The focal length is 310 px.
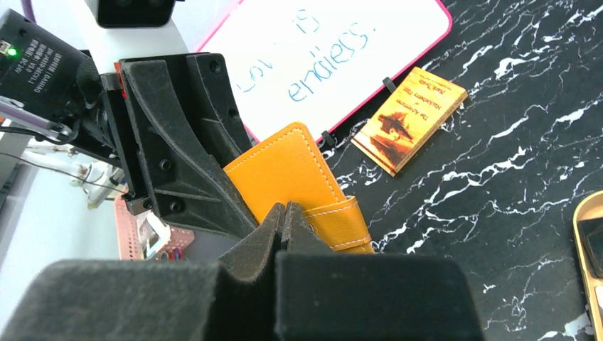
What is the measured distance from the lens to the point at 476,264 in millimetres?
393

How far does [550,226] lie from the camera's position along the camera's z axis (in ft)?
1.189

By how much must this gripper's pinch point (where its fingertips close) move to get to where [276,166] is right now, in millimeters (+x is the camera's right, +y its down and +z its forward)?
(-4, -21, 1)

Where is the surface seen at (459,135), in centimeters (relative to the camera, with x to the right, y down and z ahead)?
(24.4, -5.9, 47.4)

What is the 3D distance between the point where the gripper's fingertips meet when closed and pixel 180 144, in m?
0.072

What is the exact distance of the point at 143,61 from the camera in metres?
0.167

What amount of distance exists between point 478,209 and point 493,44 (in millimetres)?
281

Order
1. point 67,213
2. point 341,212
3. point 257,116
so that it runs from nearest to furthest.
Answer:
point 341,212 < point 257,116 < point 67,213

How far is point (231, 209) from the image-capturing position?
6.78 inches

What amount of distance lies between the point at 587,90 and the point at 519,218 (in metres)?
0.189

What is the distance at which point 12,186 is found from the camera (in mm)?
2166

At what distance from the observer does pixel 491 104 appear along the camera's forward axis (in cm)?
46.2

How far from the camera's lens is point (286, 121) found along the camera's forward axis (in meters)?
0.627

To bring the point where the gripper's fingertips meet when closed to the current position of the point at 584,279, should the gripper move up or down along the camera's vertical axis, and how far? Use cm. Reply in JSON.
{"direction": "down", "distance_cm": 9.0}

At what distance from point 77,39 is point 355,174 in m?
0.519

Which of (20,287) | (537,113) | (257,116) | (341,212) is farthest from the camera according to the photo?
(20,287)

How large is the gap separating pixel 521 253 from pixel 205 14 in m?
0.627

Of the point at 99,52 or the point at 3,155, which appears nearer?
the point at 99,52

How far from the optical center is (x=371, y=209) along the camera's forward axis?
519mm

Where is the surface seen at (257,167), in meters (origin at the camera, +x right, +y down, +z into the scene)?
(-0.022, -0.003, 0.156)

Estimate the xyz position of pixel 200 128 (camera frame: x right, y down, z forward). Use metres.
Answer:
(-0.066, -0.029, 0.200)

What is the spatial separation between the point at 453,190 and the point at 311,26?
14.81 inches

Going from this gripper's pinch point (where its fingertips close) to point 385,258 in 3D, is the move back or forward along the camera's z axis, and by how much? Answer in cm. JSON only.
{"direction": "back", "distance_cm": 11.5}

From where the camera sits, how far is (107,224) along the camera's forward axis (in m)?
2.533

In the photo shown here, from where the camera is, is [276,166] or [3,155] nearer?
[276,166]

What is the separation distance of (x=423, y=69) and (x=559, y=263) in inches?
14.71

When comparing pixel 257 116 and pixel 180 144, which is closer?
pixel 180 144
